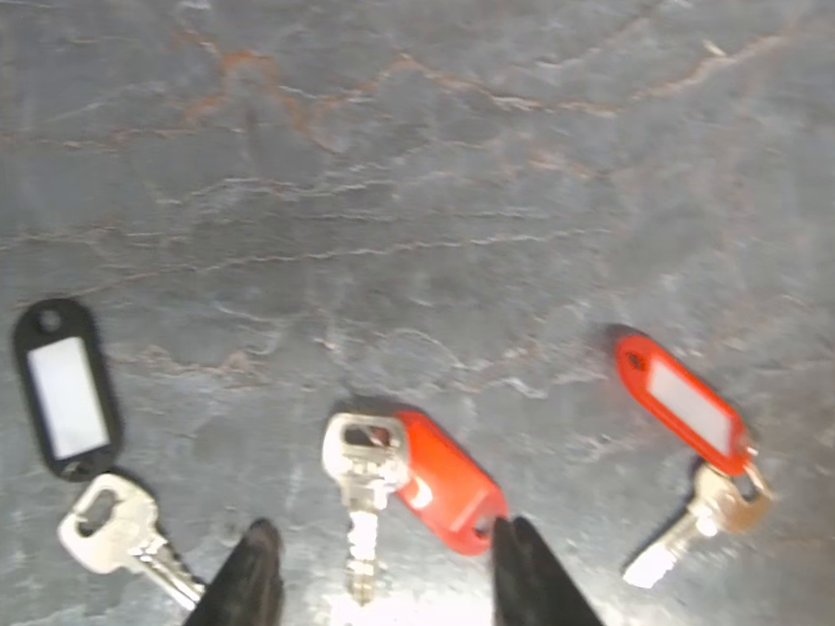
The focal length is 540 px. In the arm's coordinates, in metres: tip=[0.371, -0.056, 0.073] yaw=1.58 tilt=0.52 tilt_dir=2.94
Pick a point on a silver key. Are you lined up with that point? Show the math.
Silver key: pixel (368, 440)
Where the gripper would land: (360, 428)
Error right in the image ≈ 0.002 m
Error up in the image ≈ -0.004 m
Image right, in the arm's axes = (cos(yaw), sin(yaw)) = (cos(1.58), sin(1.58)) = (-0.009, 1.000)
Image up, in the arm's axes = (-sin(yaw), cos(yaw)) = (-1.000, -0.009)
Move = error right × image right + error up × image up = 0.002 × (-0.009, 1.000) + (-0.004) × (-1.000, -0.009) = (0.004, 0.002) m
Goal = tip + move = (0.371, -0.056) + (0.004, 0.002) = (0.375, -0.054) m
Length of the move = √(0.004² + 0.002²) = 0.004 m
Lined up (within 0.02 m)? 0.004 < 0.02, so yes
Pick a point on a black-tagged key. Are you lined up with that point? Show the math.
Black-tagged key: pixel (60, 359)
Where the gripper would land: (360, 428)
Error right in the image ≈ -0.085 m
Error up in the image ≈ 0.020 m
Image right, in the arm's axes = (cos(yaw), sin(yaw)) = (cos(1.58), sin(1.58)) = (-0.009, 1.000)
Image up, in the arm's axes = (-sin(yaw), cos(yaw)) = (-1.000, -0.009)
Move = error right × image right + error up × image up = -0.085 × (-0.009, 1.000) + 0.020 × (-1.000, -0.009) = (-0.019, -0.085) m
Goal = tip + move = (0.371, -0.056) + (-0.019, -0.085) = (0.352, -0.141) m
Length of the move = √((-0.019)² + (-0.085)²) = 0.087 m
Lined up (within 0.02 m)? 0.087 ≥ 0.02, so no
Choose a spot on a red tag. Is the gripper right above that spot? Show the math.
Red tag: pixel (675, 396)
Where the gripper would land: (360, 428)
Error right in the image ≈ 0.094 m
Error up in the image ≈ 0.007 m
Image right, in the arm's axes = (cos(yaw), sin(yaw)) = (cos(1.58), sin(1.58)) = (-0.009, 1.000)
Image up, in the arm's axes = (-sin(yaw), cos(yaw)) = (-1.000, -0.009)
Move = error right × image right + error up × image up = 0.094 × (-0.009, 1.000) + 0.007 × (-1.000, -0.009) = (-0.008, 0.094) m
Goal = tip + move = (0.371, -0.056) + (-0.008, 0.094) = (0.363, 0.038) m
Length of the move = √((-0.008)² + 0.094²) = 0.094 m
Lined up (within 0.02 m)? 0.094 ≥ 0.02, so no
